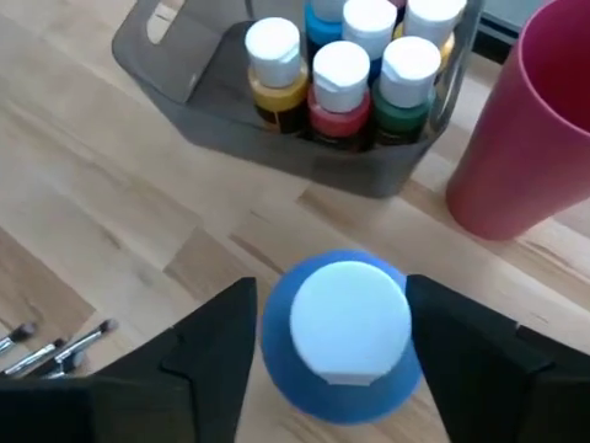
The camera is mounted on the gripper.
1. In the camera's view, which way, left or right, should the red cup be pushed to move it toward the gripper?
left
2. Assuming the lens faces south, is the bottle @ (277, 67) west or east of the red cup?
east
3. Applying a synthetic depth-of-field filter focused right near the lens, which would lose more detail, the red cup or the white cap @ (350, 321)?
the red cup
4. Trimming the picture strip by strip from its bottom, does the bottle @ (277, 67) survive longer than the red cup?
yes
